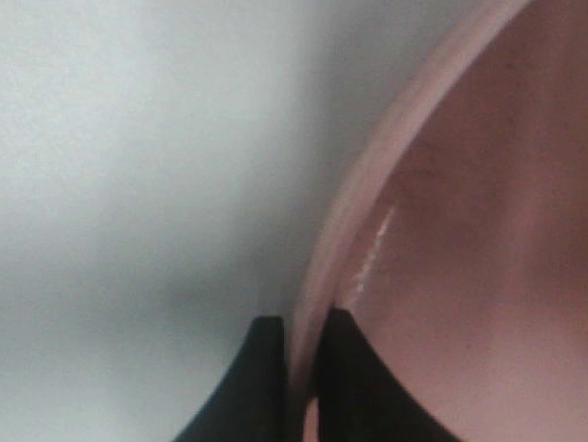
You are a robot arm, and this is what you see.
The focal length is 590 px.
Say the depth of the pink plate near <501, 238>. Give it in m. The depth is 0.12m.
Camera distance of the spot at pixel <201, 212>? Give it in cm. Close to 12cm.
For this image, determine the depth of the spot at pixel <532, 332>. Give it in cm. It's about 13cm away.
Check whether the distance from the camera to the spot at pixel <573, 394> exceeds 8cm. yes
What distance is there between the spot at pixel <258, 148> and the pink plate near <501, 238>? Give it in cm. My estimate is 5cm.
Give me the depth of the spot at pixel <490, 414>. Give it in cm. It's roughly 13cm from the lens.
